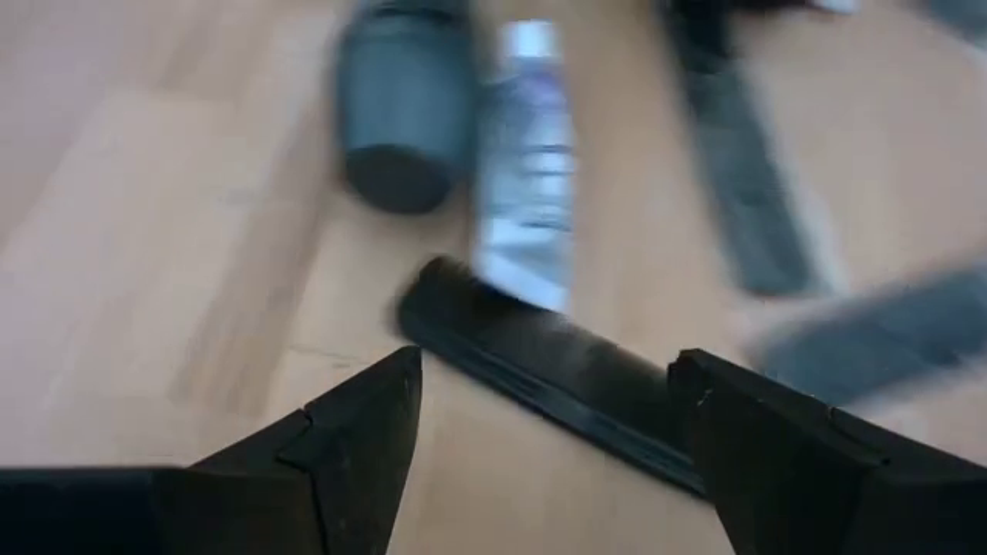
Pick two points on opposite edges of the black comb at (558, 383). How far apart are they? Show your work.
Actual size ≈ 2.9 cm
Endpoints: (541, 415), (586, 331)
Size in pixels = √((586 − 541)² + (415 − 331)²) = 95 px
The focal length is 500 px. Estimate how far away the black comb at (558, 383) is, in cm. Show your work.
Distance = focal length × actual size ÷ size in pixels = 500 × 2.9 ÷ 95 = 15.3 cm
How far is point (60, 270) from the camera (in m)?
0.154
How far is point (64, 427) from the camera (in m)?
0.137
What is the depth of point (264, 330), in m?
0.150
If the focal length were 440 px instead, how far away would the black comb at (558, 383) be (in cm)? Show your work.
Distance = focal length × actual size ÷ size in pixels = 440 × 2.9 ÷ 95 = 13.4 cm
